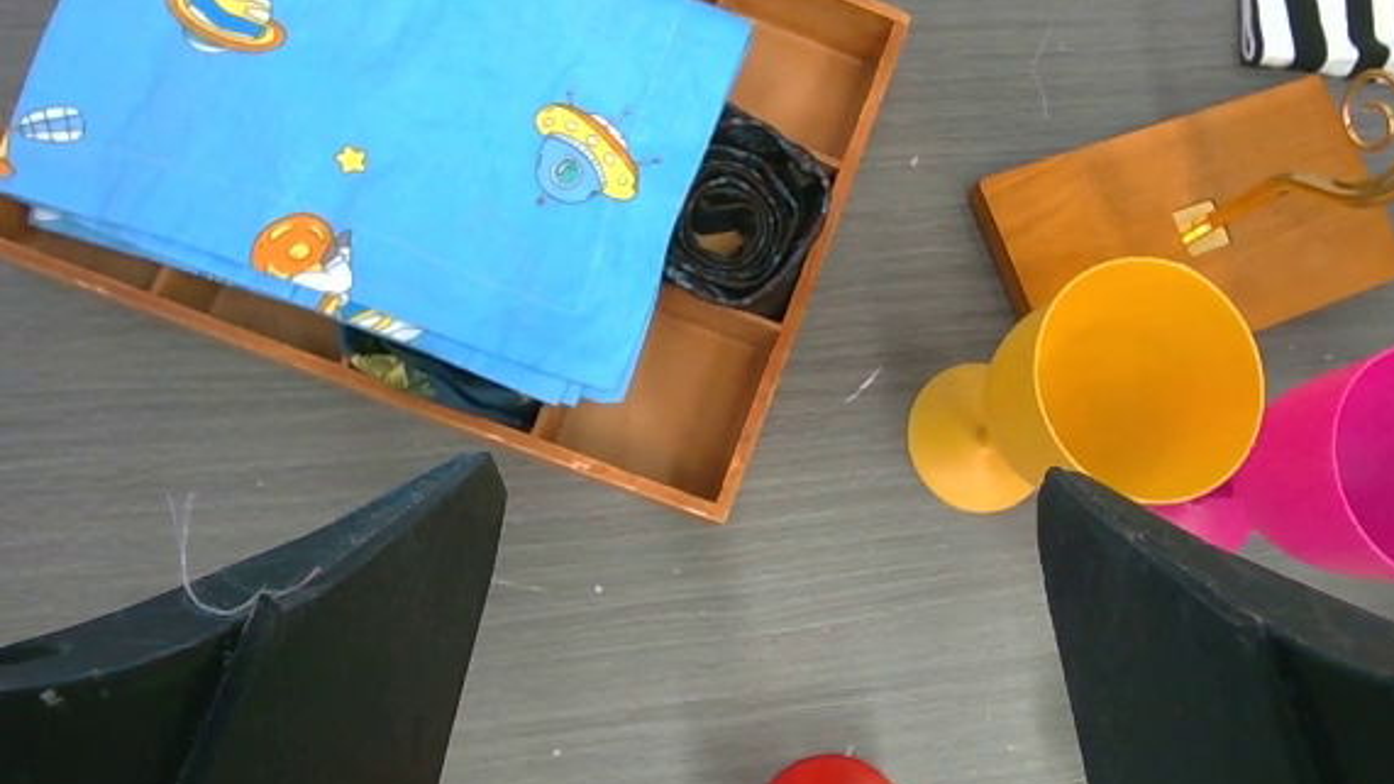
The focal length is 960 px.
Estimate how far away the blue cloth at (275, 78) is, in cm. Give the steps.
Physical size ≈ 28.1 cm
Opposite edges: (59, 3), (675, 218)
Apparent size = √((675 - 59)² + (218 - 3)²) = 652 px
Depth = focal length × physical size / apparent size = 960 × 28.1 / 652 = 41.4 cm
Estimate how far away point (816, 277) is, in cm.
48.1
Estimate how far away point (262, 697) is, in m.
0.08
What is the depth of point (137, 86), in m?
0.40
